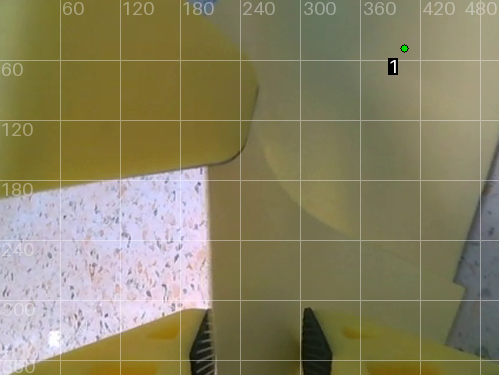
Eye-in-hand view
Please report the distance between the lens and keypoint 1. 11.6 centimetres
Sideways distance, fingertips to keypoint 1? 3.7 centimetres right
